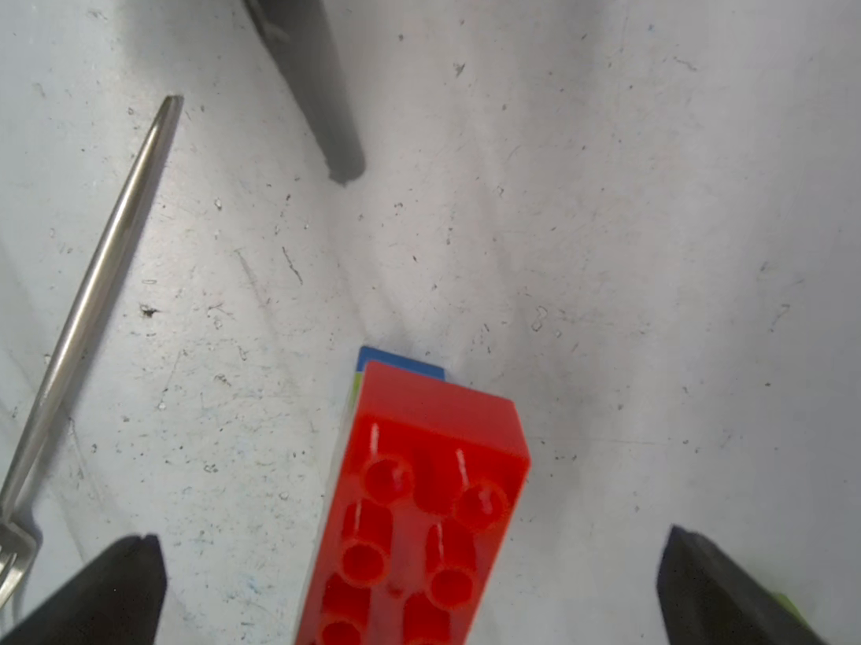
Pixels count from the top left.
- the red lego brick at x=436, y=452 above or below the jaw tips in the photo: above
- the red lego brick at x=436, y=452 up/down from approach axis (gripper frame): up 16mm
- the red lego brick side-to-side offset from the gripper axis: right 4mm
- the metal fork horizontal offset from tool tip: left 162mm
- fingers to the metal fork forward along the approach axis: 76mm
